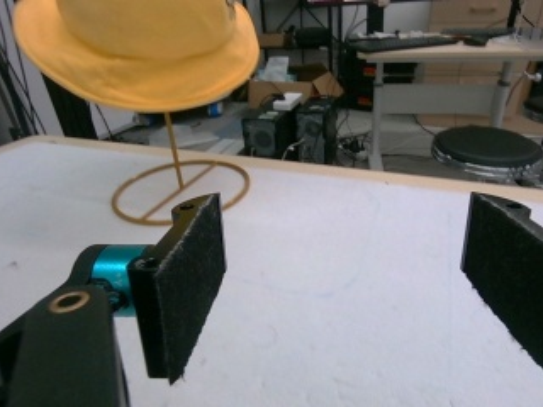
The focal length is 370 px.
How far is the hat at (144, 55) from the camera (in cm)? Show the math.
Actual size ≈ 18.8 cm
Edges: (27, 55), (258, 55)
Size in pixels = 258 - 27 = 231 px
Depth = focal length · actual size / size in pixels = 370 · 18.8 / 231 = 30.1 cm
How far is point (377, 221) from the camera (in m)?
0.367
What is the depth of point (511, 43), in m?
1.392
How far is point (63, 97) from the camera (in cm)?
129.1
